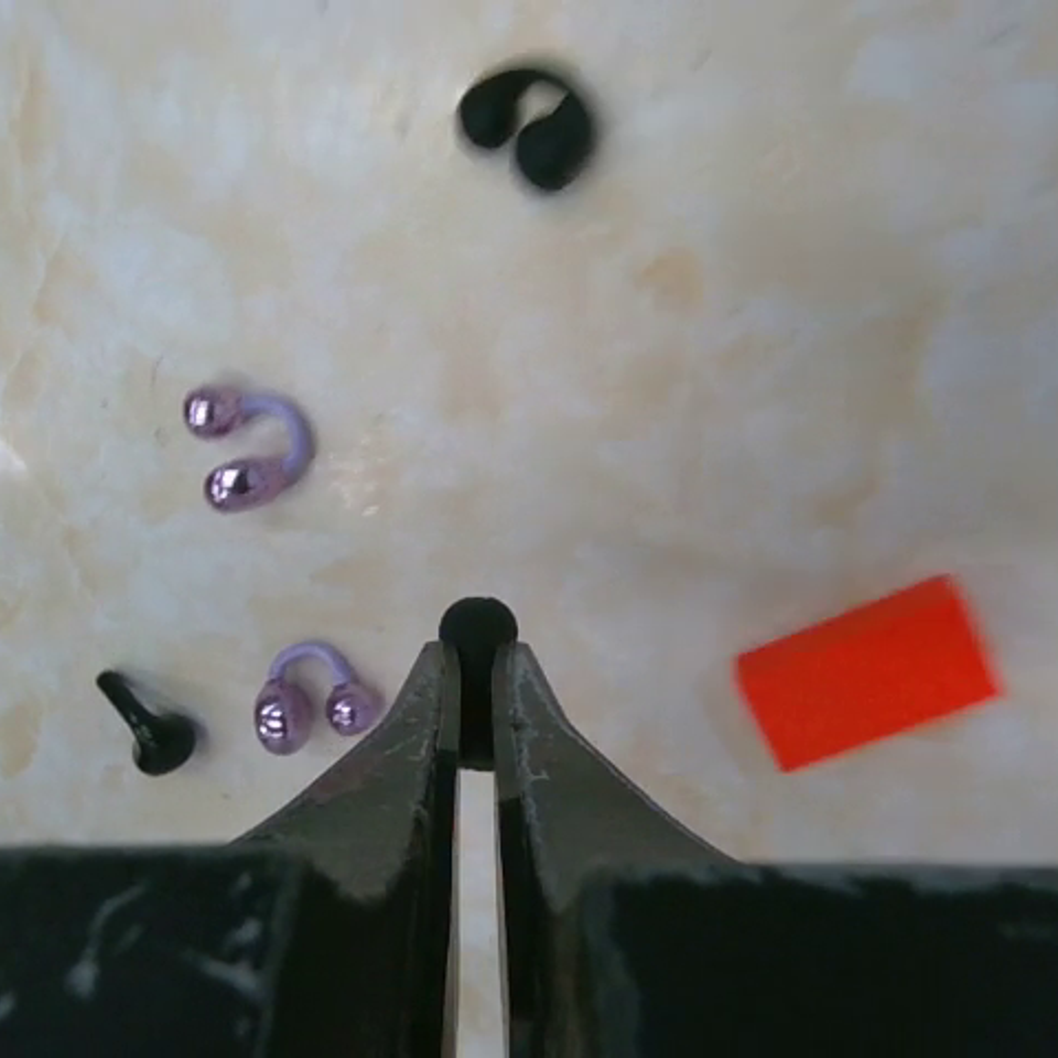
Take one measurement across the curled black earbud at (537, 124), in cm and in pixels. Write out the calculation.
Physical span ≈ 2.6 cm
Edge pixels: (478, 82), (586, 158)
Apparent span = √((586 - 478)² + (158 - 82)²) = 132 px
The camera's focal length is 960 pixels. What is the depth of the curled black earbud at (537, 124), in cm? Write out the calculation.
Depth = focal length · physical span / apparent span = 960 · 2.6 / 132 = 18.9 cm
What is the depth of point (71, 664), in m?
0.254
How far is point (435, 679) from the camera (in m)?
0.126
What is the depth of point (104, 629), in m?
0.249
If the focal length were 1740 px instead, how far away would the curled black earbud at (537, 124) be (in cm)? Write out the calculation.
Depth = focal length · physical span / apparent span = 1740 · 2.6 / 132 = 34.3 cm
